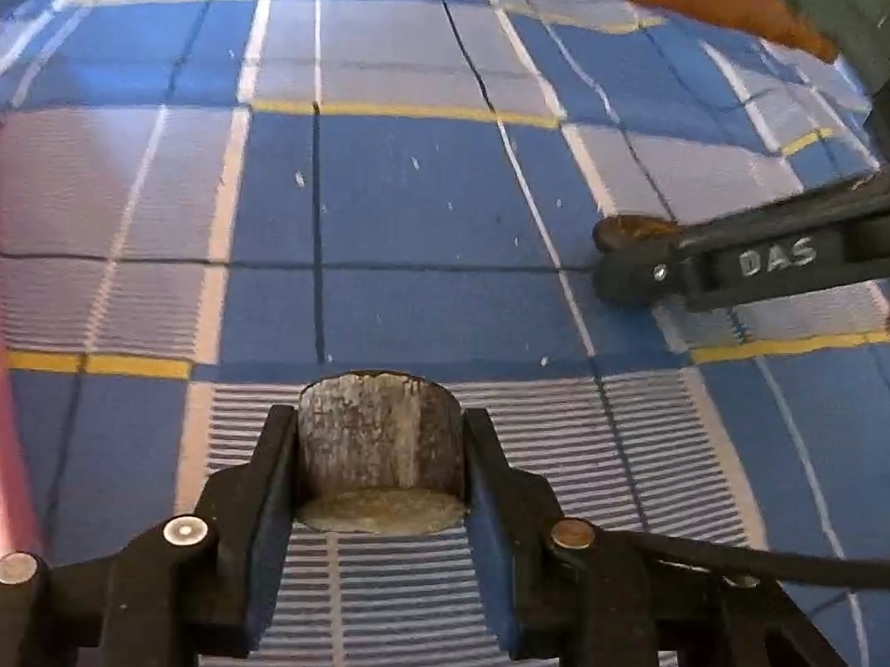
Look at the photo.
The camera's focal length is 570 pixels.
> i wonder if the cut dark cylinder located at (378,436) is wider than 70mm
no
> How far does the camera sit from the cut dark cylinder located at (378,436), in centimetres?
10.0
